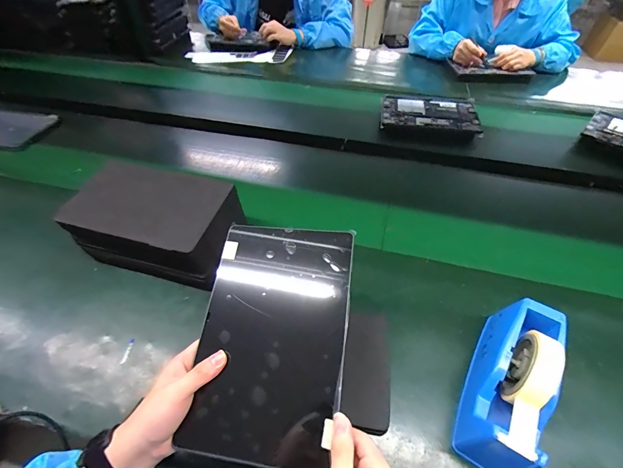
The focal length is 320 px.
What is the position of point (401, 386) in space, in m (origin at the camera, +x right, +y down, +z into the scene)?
(0.122, 0.206, 0.425)

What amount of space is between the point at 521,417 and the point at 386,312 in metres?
0.195

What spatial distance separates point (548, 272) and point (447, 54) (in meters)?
0.891

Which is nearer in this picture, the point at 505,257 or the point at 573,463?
the point at 573,463

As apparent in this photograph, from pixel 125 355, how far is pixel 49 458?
158mm

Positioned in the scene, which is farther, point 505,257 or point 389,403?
point 505,257

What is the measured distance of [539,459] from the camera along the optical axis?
1.029 ft

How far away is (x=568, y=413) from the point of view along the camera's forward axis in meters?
0.412

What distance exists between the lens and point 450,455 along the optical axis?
1.280 ft

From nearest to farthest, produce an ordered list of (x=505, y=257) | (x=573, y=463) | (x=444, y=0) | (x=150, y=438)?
(x=150, y=438) → (x=573, y=463) → (x=505, y=257) → (x=444, y=0)

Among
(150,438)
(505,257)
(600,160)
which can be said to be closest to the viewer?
(150,438)

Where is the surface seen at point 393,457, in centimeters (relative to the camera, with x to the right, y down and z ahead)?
(10.2, 27.7, 39.1)

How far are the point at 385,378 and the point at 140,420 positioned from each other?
0.291 metres

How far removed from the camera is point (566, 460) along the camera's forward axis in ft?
1.252

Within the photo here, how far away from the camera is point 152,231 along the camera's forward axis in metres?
0.483

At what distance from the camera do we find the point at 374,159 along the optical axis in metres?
0.795

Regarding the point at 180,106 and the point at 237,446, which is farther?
the point at 180,106

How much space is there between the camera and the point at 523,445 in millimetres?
319

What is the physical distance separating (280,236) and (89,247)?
373 mm

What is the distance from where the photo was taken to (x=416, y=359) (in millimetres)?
449

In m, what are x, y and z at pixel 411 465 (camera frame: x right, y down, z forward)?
(0.123, 0.284, 0.387)

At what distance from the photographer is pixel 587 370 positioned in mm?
439

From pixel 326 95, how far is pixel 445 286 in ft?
2.660
